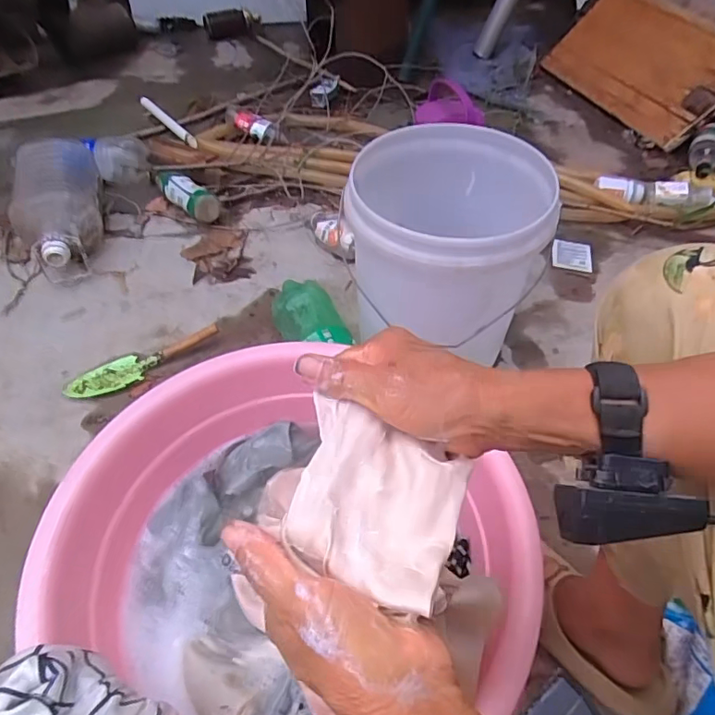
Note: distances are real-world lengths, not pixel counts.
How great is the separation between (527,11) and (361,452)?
7.772 ft

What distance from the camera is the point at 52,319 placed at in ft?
3.148

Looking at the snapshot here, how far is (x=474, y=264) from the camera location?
62.0 cm

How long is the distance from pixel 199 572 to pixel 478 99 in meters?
1.528

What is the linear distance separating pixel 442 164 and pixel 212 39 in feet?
4.721

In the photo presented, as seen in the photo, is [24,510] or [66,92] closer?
[24,510]

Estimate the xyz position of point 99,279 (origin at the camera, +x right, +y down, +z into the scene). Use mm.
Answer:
(-510, -154, 1018)

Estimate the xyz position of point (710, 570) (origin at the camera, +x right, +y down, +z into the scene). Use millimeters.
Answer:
(216, 130, 316)

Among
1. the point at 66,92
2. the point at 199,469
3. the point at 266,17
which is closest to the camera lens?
the point at 199,469

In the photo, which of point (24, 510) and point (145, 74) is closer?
point (24, 510)

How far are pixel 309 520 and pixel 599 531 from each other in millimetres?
150

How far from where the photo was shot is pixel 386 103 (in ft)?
5.027

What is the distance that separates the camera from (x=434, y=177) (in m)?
0.823

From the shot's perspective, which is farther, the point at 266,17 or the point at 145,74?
the point at 266,17

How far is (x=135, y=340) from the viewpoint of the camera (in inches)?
36.46

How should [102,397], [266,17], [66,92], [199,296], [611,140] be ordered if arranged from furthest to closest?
[266,17], [66,92], [611,140], [199,296], [102,397]

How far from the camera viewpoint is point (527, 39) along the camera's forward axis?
5.996ft

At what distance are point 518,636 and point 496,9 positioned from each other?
1.870 m

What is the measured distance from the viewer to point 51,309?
38.36 inches

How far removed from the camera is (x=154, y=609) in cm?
56.5

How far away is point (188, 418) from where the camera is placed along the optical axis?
626 millimetres

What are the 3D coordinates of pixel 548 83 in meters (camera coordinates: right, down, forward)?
(0.602, -0.864, 1.627)

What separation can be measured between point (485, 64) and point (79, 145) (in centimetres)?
129.2
